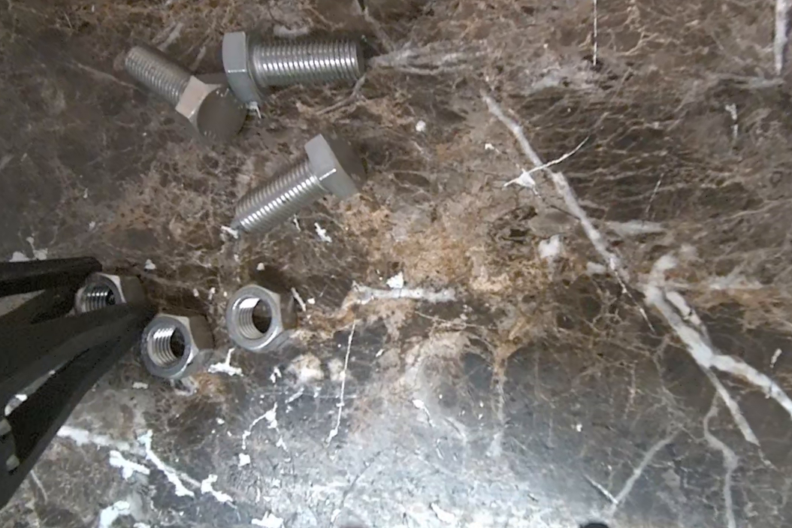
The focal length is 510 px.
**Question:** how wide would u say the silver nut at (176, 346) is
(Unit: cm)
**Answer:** 2.9 cm

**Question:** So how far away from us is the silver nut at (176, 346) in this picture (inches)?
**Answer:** 8.5 in

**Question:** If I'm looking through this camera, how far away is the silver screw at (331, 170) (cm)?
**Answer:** 18.2 cm

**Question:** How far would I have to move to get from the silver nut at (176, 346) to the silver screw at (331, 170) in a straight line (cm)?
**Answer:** 10.5 cm

